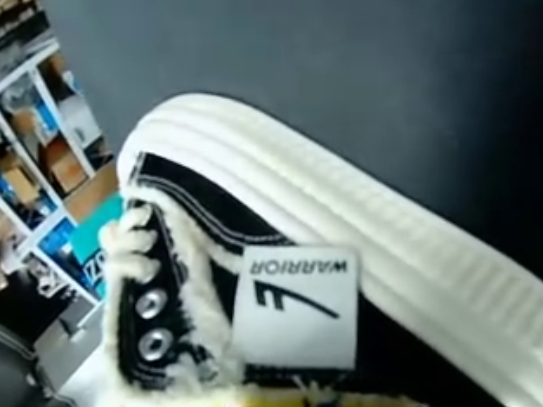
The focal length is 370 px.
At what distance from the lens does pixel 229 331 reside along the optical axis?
10.1cm

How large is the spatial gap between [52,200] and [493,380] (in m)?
3.02

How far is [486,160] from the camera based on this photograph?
0.08 metres

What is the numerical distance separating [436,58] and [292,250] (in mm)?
67

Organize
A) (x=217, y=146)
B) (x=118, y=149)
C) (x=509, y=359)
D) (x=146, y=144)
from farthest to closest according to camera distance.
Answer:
(x=118, y=149) > (x=146, y=144) > (x=217, y=146) > (x=509, y=359)

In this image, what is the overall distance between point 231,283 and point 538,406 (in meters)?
0.10

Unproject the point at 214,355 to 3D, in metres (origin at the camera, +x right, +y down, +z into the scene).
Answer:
(-0.017, 0.043, 0.096)

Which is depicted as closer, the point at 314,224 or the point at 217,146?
the point at 314,224

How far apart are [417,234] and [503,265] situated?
28mm

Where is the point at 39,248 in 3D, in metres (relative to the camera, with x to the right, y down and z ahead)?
(-2.002, 0.327, 2.636)

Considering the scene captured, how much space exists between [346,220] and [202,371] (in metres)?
0.06

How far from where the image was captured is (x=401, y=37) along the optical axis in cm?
7.6

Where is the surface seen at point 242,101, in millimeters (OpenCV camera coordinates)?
(-13, -43, 150)

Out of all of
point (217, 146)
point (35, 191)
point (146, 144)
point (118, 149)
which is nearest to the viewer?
point (217, 146)

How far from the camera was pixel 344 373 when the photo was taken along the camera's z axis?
8.6 cm

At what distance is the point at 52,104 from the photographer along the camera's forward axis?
211.8cm

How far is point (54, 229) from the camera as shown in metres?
2.65

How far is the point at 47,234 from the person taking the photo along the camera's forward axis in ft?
8.63

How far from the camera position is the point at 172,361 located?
9.8 centimetres

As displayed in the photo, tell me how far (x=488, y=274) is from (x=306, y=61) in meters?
0.08

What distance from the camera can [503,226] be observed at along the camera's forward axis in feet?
0.28

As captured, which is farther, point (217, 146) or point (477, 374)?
point (217, 146)

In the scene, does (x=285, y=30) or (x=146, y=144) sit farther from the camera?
(x=146, y=144)
